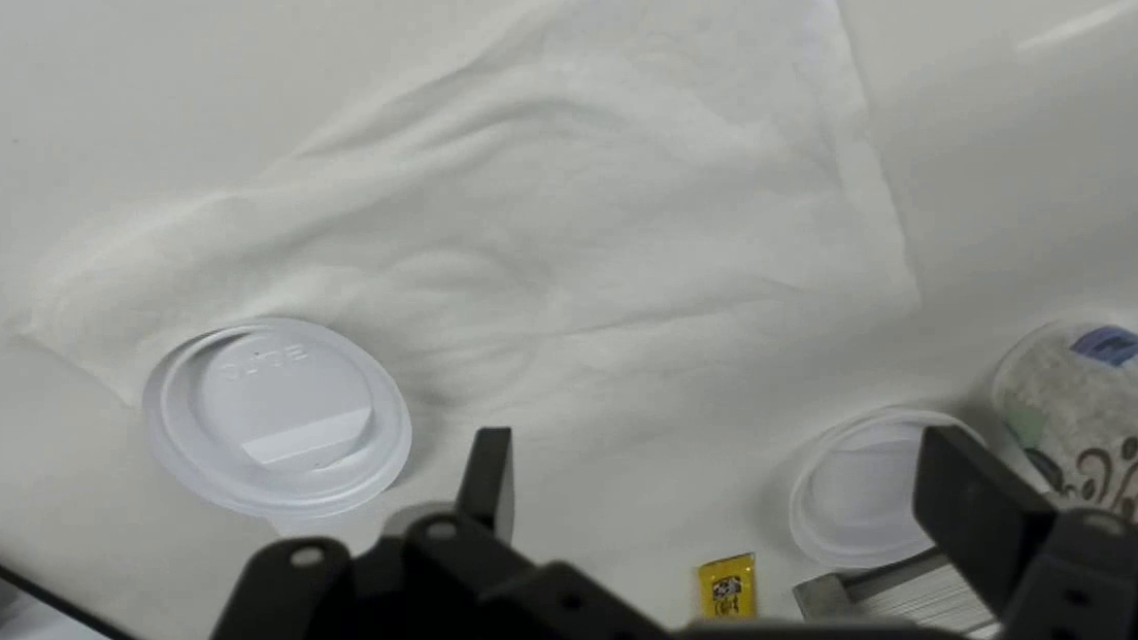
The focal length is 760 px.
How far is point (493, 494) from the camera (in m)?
0.128
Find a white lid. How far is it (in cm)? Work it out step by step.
Position in the image: (271, 404)
Edge pixels: (145, 417), (408, 417)
Size in the image = 408 − 145 = 263 px
Real size ≈ 9.9 cm
Depth = focal length × real size ÷ size in the image = 760 × 9.9 ÷ 263 = 28.6 cm
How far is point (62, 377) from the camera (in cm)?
27.9
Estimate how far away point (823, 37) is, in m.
0.238
